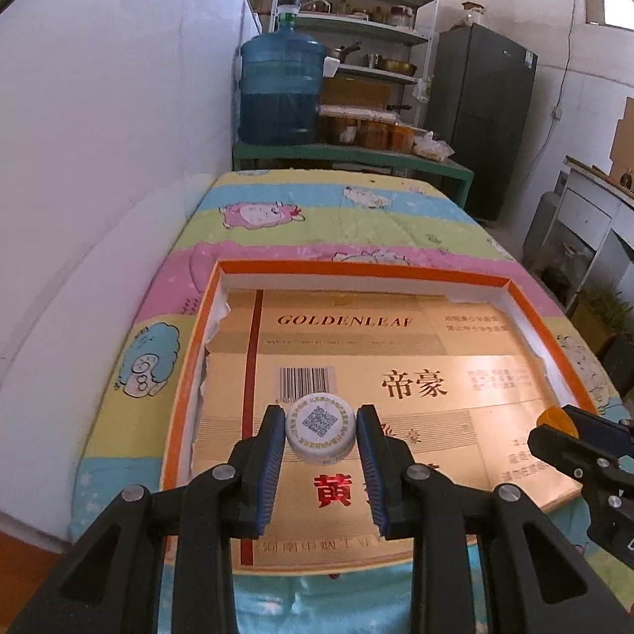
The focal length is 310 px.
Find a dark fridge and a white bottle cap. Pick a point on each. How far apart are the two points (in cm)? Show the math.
Dark fridge: pixel (473, 107), depth ≈ 132.9 cm
White bottle cap: pixel (321, 423), depth ≈ 11.6 cm
Gap across the image ≈ 173.5 cm
Depth gap = 132.9 - 11.6 = 121.3 cm
Total distance = √(gap across the image² + depth gap²) = √(173.5² + 121.3²) = 211.7 cm
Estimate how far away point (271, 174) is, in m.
0.574
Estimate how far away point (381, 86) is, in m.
0.782
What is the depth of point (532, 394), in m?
0.207
